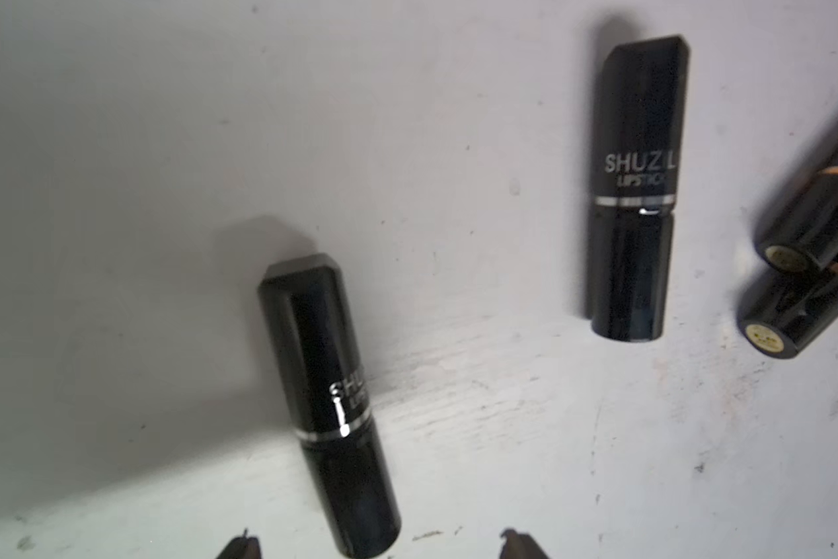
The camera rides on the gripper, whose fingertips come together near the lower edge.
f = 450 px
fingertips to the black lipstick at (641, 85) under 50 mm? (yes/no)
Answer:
No.
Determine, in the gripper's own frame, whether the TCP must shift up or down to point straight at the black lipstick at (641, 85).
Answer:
Up.
